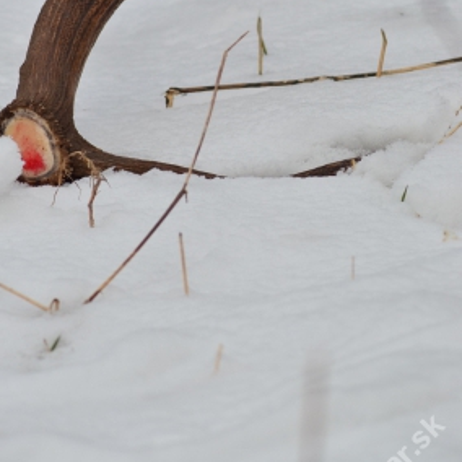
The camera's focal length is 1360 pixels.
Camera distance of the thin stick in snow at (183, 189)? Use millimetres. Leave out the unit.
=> 977
